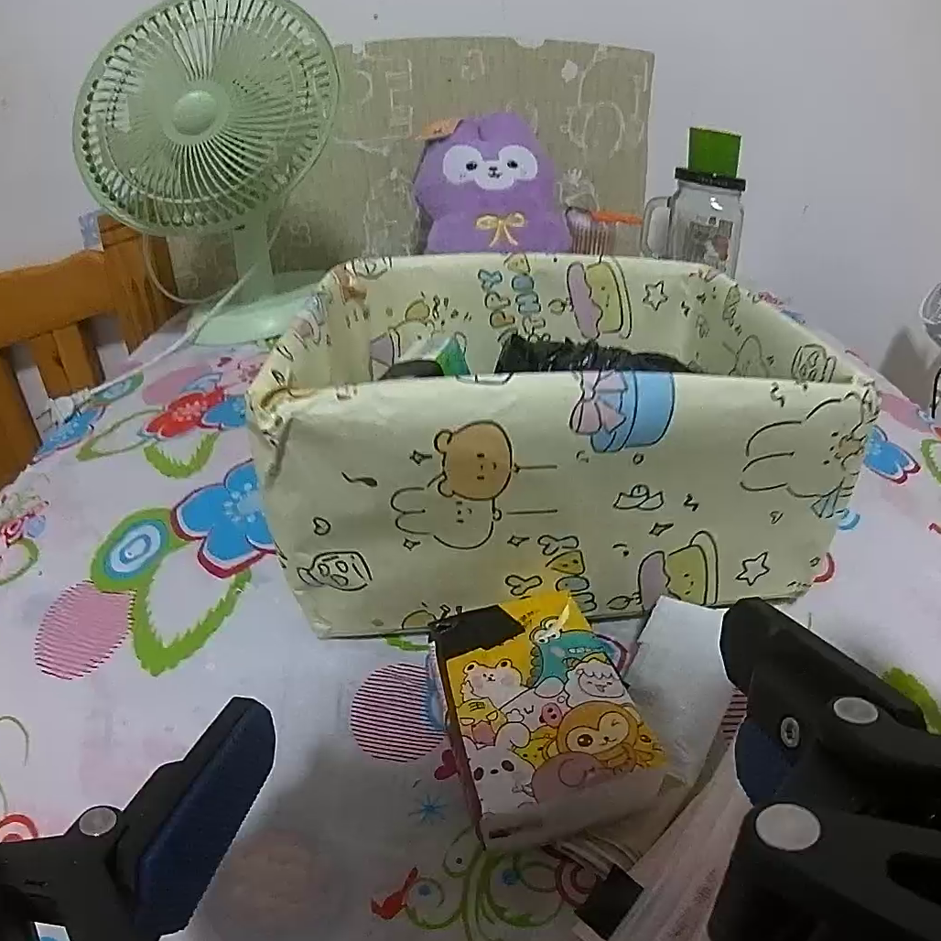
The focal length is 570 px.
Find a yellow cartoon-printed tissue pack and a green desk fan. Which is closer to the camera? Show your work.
Yellow cartoon-printed tissue pack: pixel (549, 717), depth ≈ 14.2 cm
Green desk fan: pixel (202, 122), depth ≈ 27.2 cm
Depths: 14.2 < 27.2
Closer to the camera: yellow cartoon-printed tissue pack
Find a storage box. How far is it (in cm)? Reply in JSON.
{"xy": [559, 471], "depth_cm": 14.7}
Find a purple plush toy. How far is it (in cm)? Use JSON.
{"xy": [490, 187], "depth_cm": 44.1}
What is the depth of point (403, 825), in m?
0.147
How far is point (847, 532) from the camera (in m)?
0.244
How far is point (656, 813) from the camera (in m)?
0.141
